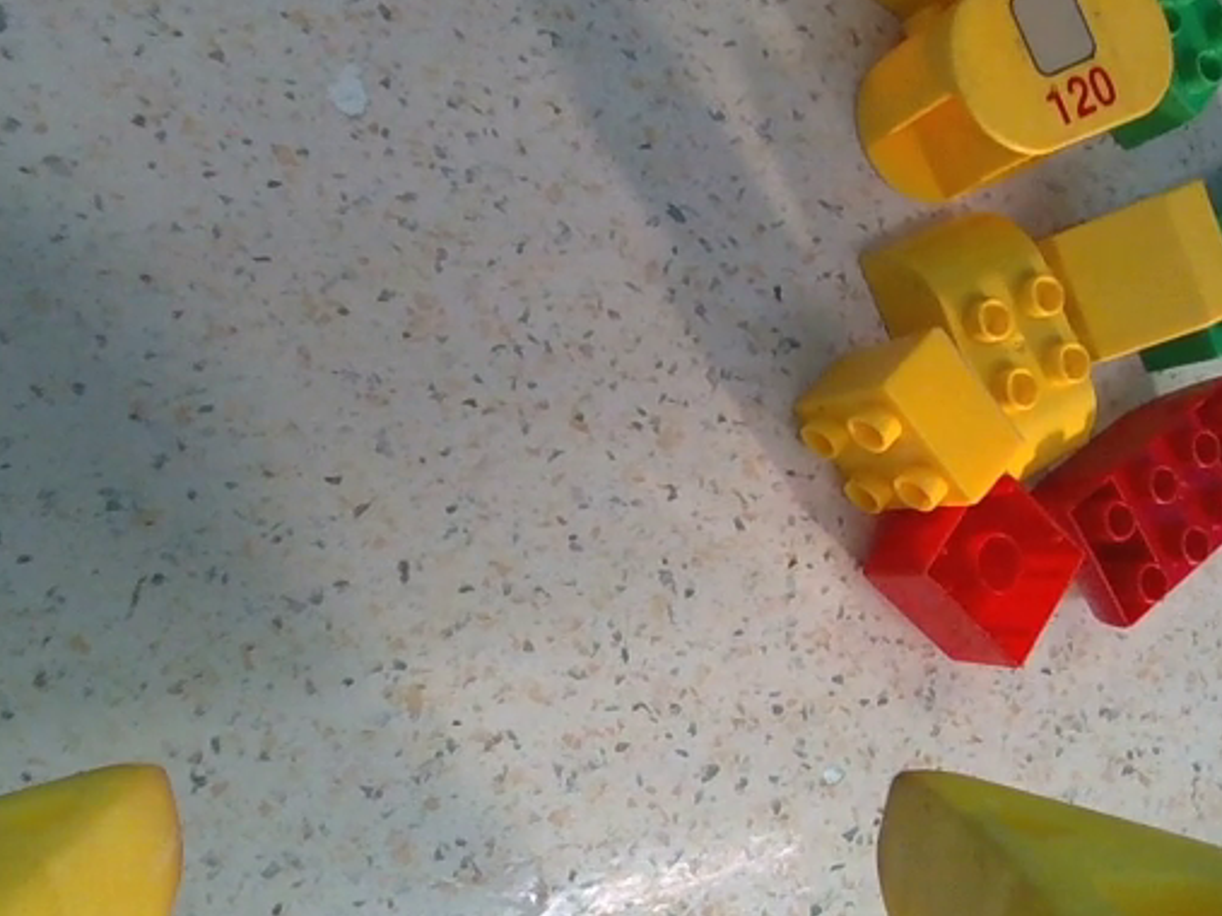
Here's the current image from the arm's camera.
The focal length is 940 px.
From the yellow curved lego located at (x=1052, y=54), in which camera directions and by how much does the yellow brick located at (x=907, y=423) lie? Left/right, up/down, forward/back please. [meters] Positive means right and up and forward. Answer: (-0.039, -0.080, -0.017)
Can you tell me if the yellow brick located at (x=907, y=423) is too wide for a gripper that opens to 0.02 metres? Reply YES or NO. Answer: YES
